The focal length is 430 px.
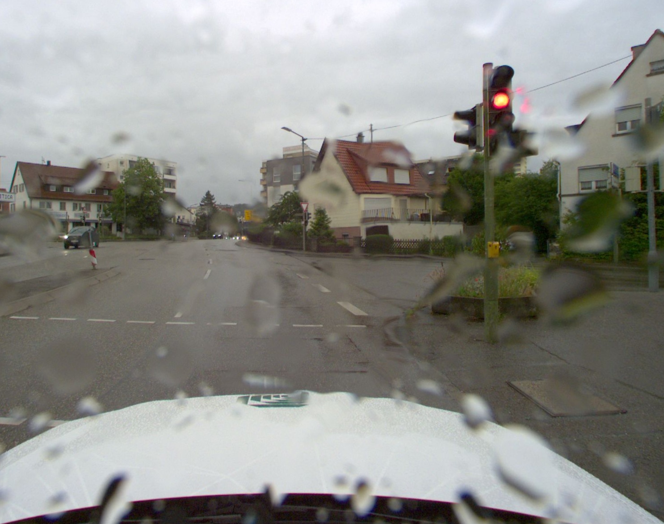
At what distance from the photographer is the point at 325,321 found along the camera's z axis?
7584 millimetres

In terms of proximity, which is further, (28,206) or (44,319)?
(28,206)

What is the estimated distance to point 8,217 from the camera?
6710 cm

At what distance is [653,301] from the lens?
896 cm

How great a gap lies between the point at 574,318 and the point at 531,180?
84.4 ft

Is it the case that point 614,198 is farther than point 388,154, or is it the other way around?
point 388,154

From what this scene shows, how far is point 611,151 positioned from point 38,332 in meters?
26.8

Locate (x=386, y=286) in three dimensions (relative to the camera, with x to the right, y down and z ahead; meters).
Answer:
(1.37, 0.63, 12.35)

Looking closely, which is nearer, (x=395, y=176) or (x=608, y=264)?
(x=608, y=264)

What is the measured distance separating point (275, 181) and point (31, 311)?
2268 inches

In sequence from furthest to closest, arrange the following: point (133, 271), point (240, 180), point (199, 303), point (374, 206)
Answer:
1. point (240, 180)
2. point (374, 206)
3. point (133, 271)
4. point (199, 303)

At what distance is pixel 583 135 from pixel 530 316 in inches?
852

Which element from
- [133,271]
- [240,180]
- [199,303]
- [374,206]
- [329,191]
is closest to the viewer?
[199,303]

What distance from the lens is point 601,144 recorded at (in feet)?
80.4

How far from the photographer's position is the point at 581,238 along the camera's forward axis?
2245 cm

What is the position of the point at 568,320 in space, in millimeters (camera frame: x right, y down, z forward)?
(3354, 817, 7034)

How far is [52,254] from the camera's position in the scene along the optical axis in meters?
12.9

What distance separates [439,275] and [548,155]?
91.2 feet

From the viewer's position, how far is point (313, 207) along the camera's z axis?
126ft

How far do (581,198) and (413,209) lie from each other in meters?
13.1

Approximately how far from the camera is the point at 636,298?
30.8 feet

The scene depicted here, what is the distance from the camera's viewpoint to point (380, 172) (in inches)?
1372

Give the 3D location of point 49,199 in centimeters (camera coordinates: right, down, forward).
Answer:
(-4642, -996, 6418)
